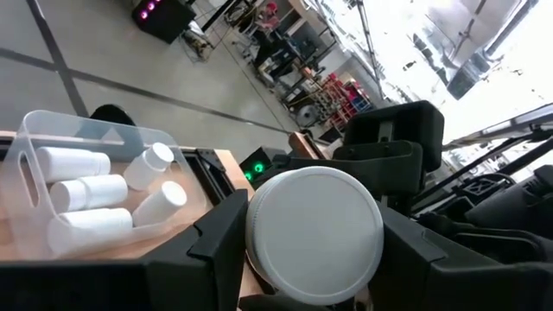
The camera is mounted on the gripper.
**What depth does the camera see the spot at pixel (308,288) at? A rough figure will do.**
8 cm

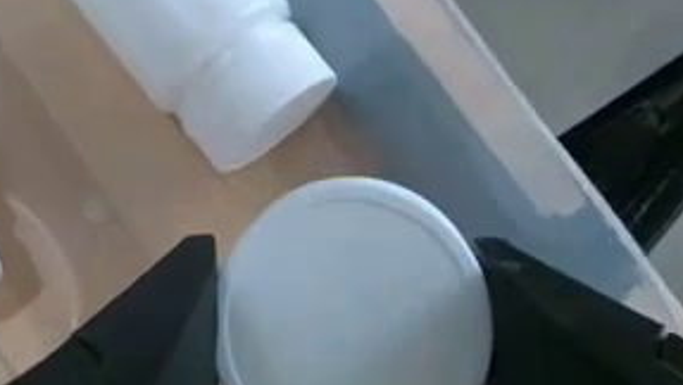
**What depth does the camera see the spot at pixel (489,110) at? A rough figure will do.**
15 cm

